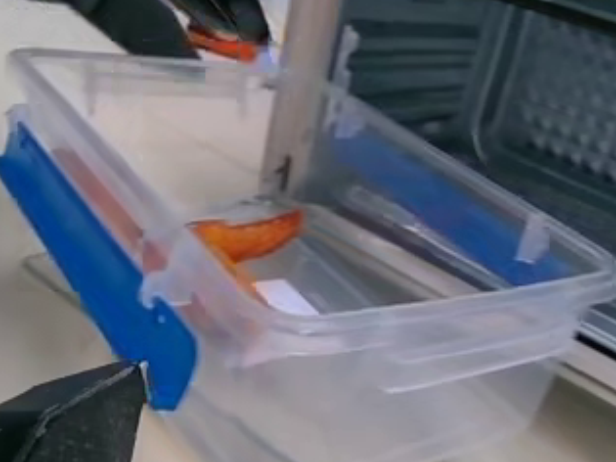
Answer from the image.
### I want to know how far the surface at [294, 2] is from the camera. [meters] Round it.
about 0.39 m

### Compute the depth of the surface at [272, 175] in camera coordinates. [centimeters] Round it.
about 41 cm

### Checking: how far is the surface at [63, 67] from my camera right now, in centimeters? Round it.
about 28 cm

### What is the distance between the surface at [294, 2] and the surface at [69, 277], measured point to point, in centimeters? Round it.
about 20 cm

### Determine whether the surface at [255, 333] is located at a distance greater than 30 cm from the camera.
no

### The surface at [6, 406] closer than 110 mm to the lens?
yes

